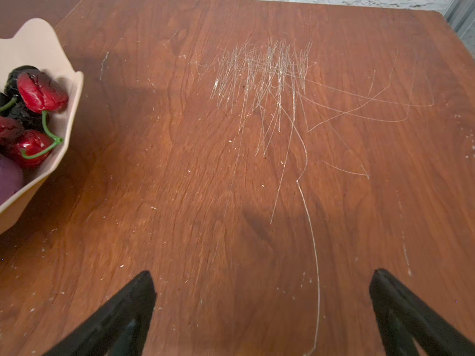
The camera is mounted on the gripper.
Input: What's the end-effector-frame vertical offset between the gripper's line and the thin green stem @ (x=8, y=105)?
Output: Up 4.3 centimeters
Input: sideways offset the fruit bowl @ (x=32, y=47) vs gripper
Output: Left 20.8 centimeters
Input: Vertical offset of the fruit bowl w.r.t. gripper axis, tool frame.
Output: Up 8.2 centimeters
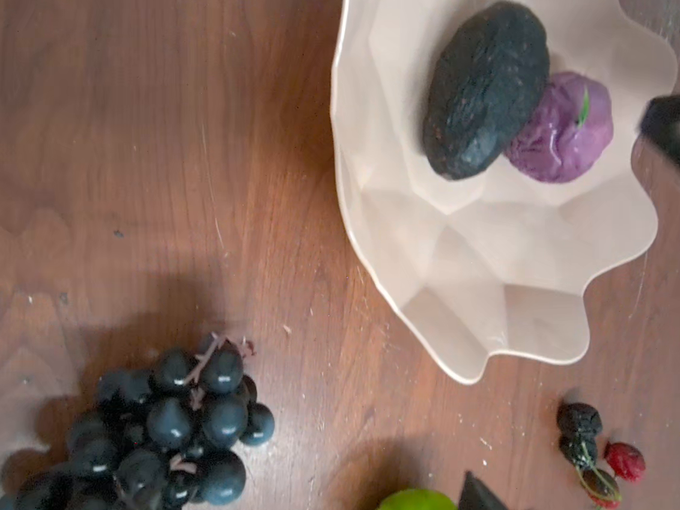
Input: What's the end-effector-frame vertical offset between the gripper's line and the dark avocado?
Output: Up 7.4 centimeters
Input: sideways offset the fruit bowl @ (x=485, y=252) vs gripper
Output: Right 11.0 centimeters
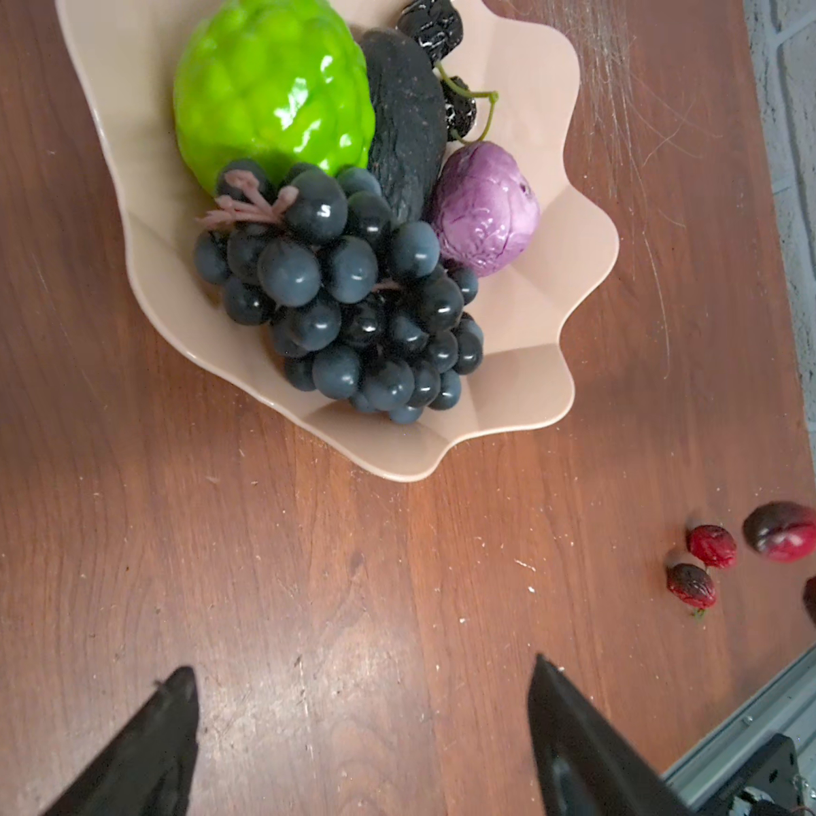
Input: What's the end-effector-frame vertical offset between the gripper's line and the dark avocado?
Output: Up 9.6 centimeters
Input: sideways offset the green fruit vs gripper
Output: Left 3.0 centimeters
